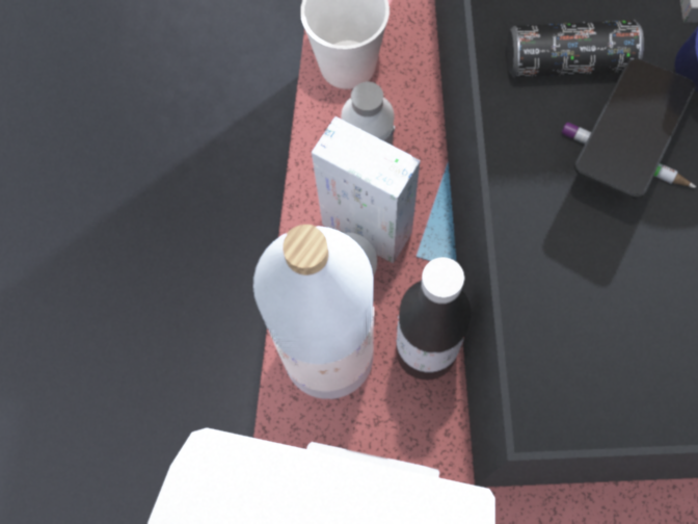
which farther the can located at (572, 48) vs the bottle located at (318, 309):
the can
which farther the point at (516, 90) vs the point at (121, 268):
the point at (121, 268)
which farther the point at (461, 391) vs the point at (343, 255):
the point at (461, 391)
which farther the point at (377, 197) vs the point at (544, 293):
the point at (544, 293)
